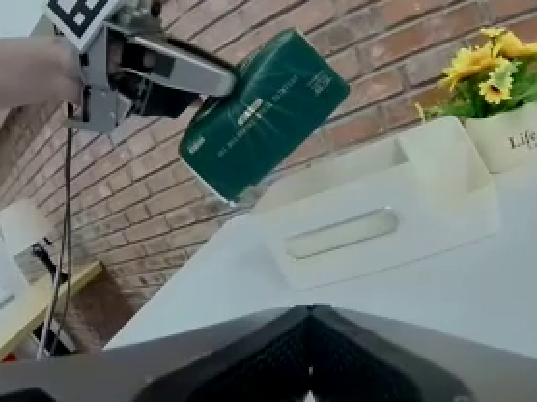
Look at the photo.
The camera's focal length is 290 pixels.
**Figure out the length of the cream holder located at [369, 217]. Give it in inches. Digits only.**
9.5

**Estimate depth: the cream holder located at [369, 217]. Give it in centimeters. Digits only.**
27.7

